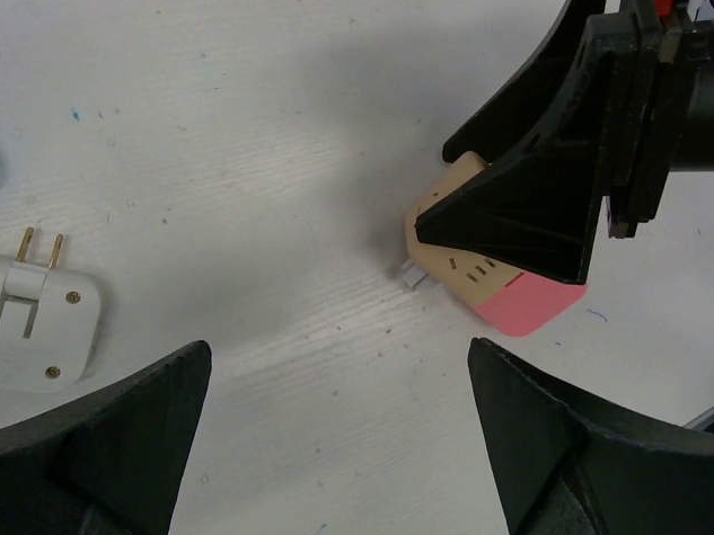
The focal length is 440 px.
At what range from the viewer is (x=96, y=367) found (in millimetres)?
223

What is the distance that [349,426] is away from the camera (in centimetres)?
27.3

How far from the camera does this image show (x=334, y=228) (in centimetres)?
26.3

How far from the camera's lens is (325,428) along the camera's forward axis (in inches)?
10.52

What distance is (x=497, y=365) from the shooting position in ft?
0.383

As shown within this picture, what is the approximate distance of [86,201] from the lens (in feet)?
0.714

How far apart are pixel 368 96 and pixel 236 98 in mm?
78

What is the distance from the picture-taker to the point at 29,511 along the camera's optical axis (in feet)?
0.219

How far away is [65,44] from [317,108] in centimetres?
12.5

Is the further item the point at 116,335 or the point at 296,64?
the point at 296,64

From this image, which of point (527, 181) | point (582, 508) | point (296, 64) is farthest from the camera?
point (296, 64)

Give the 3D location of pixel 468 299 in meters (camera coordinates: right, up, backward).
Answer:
(0.060, -0.017, -0.236)

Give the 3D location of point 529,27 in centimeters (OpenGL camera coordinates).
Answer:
(12.1, 16.8, -30.4)

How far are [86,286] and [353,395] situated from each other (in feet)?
0.518

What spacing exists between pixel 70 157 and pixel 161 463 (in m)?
0.172

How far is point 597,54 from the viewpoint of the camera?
0.413ft

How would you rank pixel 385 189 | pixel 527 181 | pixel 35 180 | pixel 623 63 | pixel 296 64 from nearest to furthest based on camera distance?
pixel 623 63, pixel 527 181, pixel 35 180, pixel 296 64, pixel 385 189

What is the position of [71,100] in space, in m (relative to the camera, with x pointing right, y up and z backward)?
(-0.138, 0.081, -0.213)

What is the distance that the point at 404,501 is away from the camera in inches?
11.37

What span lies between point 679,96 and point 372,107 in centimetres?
16.4

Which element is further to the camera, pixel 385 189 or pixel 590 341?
pixel 590 341

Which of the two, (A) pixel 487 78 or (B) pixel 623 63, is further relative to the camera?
(A) pixel 487 78

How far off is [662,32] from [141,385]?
0.172 m
